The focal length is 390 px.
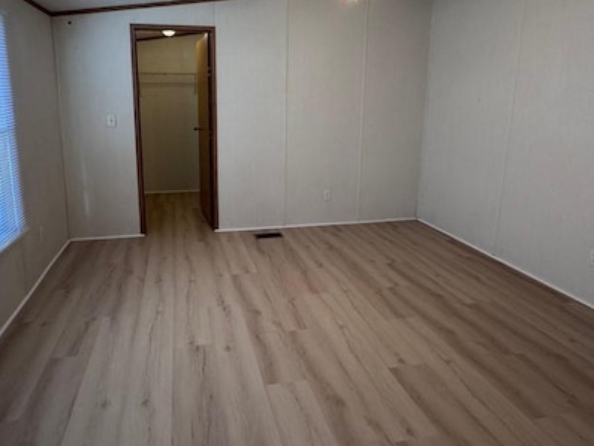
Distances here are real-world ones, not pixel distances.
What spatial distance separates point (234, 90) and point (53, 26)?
176 centimetres

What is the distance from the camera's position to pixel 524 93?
3.06 metres

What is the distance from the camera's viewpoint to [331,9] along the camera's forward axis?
371cm

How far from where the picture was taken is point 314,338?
7.90ft

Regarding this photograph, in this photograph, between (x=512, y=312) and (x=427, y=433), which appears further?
(x=512, y=312)

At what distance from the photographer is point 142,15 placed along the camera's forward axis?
327 cm

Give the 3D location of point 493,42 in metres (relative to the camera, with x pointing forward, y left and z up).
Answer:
(3.26, -1.59, 1.51)

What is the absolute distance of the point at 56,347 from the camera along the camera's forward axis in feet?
7.15

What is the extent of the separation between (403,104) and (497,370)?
277cm

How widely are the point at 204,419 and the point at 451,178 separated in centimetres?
318

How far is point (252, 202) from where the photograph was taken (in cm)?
412

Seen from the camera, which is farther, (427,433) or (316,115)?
(316,115)

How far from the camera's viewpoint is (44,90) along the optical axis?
116 inches

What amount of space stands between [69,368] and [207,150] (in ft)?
8.50

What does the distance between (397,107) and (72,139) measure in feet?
10.8

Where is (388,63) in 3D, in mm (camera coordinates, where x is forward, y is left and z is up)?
(3985, -922, 1668)

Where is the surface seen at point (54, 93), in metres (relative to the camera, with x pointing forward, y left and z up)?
(3.20, 2.22, 1.18)

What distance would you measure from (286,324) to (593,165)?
217 centimetres

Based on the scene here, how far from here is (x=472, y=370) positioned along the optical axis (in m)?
2.23

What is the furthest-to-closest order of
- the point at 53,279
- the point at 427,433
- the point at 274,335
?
the point at 53,279 → the point at 274,335 → the point at 427,433

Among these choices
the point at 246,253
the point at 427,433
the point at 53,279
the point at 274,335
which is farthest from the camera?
the point at 246,253

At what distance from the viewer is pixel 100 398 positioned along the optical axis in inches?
73.3

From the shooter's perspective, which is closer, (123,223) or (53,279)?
(53,279)
